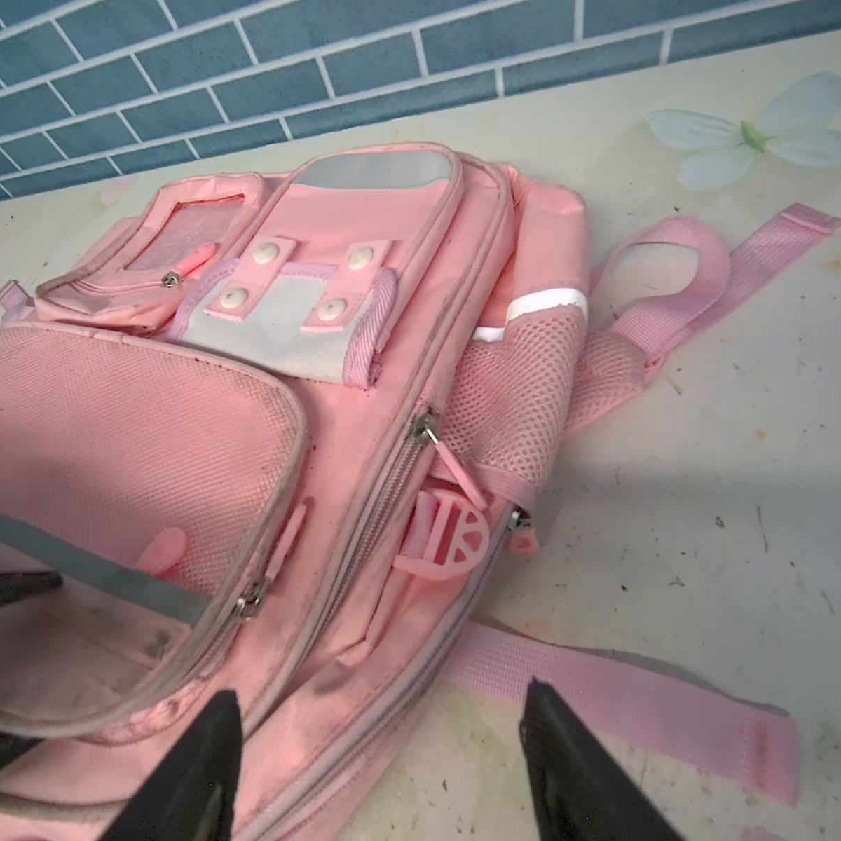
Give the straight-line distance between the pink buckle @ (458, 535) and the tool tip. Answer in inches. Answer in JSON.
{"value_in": 3.2}
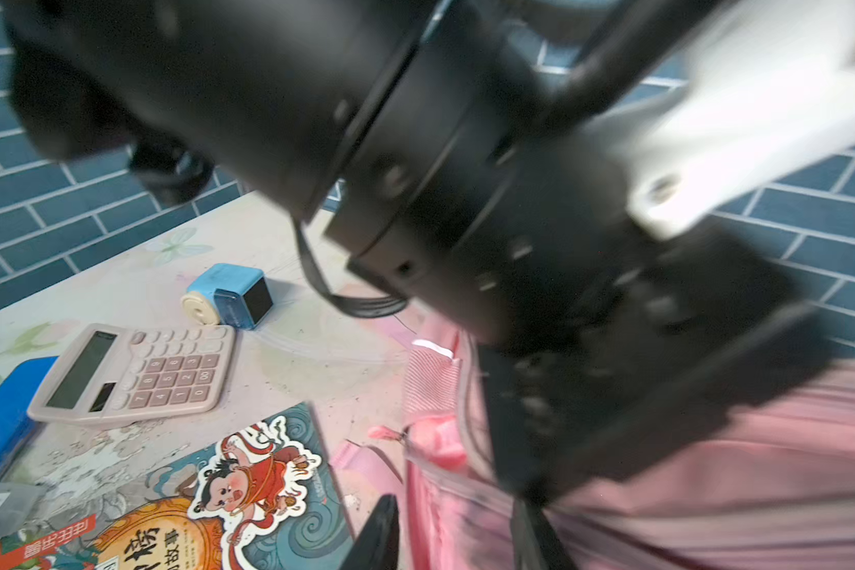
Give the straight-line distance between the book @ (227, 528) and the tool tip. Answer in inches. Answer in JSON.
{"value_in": 11.5}
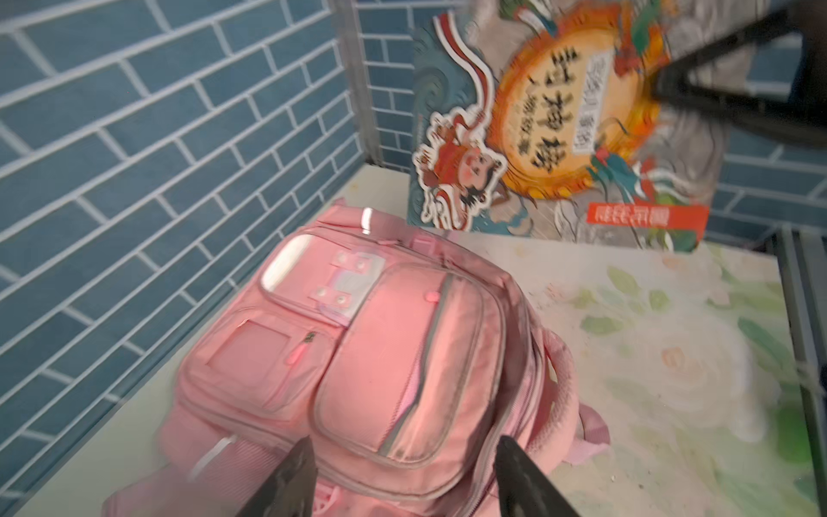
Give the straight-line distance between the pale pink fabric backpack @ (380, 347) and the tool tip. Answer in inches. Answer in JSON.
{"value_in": 9.5}
